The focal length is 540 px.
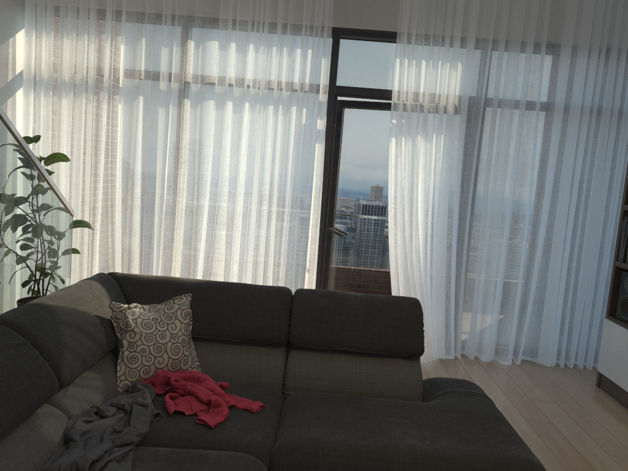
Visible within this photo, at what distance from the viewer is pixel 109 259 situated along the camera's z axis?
4.27m

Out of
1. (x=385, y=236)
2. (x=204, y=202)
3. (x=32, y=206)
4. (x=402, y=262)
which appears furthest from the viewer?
(x=385, y=236)

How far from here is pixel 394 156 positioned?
4.13 m

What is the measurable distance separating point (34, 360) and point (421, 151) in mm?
3079

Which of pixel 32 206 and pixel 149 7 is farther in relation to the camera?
pixel 149 7

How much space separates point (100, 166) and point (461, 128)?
2.80m

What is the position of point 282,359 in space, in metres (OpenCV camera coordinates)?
(-0.15, 0.58, 2.56)

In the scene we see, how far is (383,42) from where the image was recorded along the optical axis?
170 inches

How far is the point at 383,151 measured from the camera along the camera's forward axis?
14.8ft

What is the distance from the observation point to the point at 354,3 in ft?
13.6

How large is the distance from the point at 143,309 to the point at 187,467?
93 centimetres

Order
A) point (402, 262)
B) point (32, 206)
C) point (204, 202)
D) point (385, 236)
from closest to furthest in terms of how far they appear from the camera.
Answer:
point (32, 206) < point (402, 262) < point (204, 202) < point (385, 236)

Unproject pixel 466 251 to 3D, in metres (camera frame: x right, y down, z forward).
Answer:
(1.17, 0.12, 4.16)

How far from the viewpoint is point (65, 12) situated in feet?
13.3

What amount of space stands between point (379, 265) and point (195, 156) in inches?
69.4

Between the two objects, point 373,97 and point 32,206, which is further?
point 373,97

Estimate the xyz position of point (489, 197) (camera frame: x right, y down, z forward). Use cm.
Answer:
(136, -29, 420)

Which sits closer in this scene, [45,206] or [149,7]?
[45,206]

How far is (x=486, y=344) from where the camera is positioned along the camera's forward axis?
420cm

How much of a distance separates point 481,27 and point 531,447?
286cm

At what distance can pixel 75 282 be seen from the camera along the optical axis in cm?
426

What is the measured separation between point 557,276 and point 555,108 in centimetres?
127

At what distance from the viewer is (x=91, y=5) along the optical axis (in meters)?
4.01
